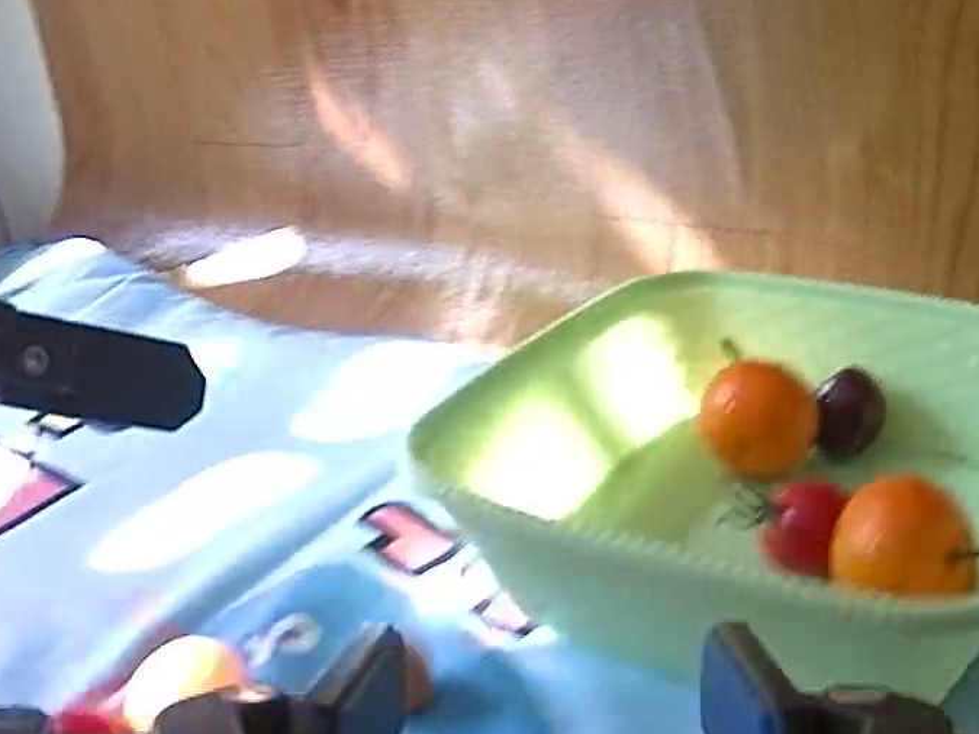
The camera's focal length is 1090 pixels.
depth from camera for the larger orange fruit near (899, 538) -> 0.251 m
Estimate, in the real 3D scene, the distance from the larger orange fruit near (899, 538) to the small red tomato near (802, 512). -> 0.042 m
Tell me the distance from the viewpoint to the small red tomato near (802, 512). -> 0.291 m
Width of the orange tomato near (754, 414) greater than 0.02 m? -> Yes
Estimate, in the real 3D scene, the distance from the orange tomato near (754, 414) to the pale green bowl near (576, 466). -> 0.063 m
